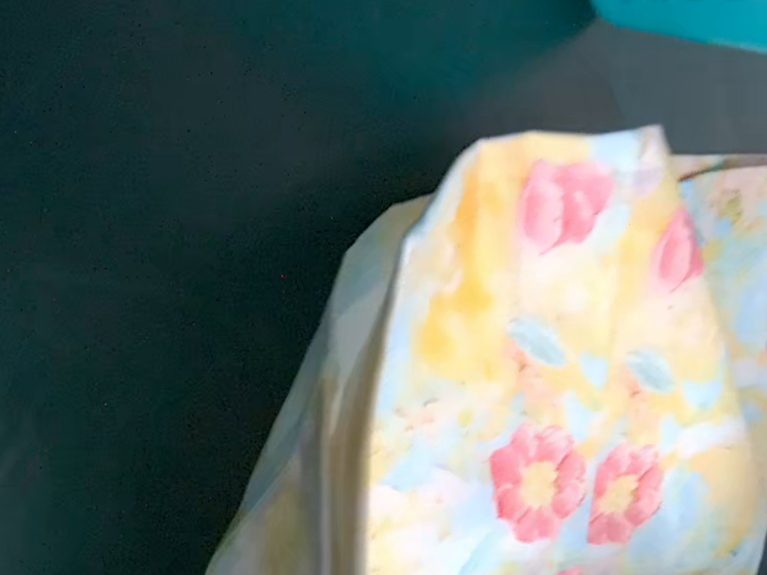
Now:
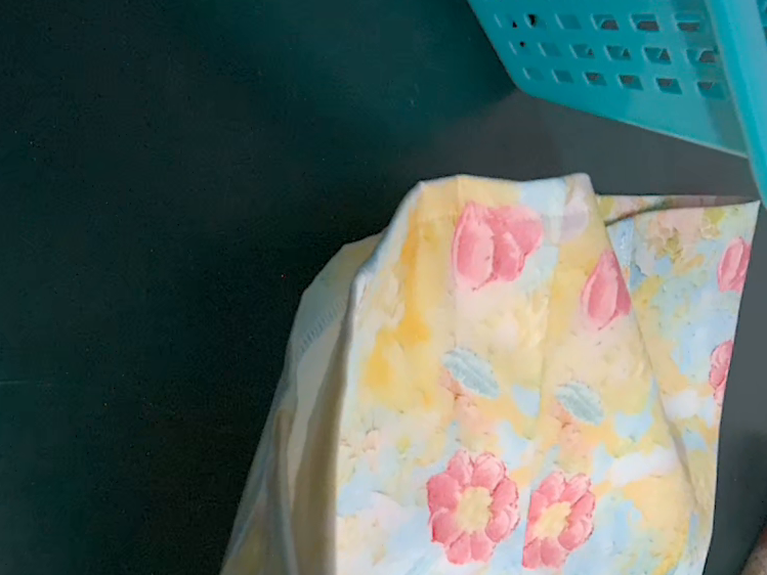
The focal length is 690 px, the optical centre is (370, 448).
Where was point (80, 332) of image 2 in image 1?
[161, 233]
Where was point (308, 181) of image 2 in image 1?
[391, 97]
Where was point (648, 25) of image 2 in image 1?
out of view
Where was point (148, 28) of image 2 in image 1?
out of view
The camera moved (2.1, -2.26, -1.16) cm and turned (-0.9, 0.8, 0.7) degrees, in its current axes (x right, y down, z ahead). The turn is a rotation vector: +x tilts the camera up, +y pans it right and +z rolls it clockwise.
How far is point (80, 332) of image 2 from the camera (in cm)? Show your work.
Match in image 1: (161, 233)
Lens distortion: small, but non-square pixels can throw off triangulation
Depth by eye: about 17.6 cm
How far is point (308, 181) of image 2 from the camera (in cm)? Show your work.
Match in image 1: (391, 97)
Lens distortion: small, but non-square pixels can throw off triangulation
Depth by eye: about 21.1 cm
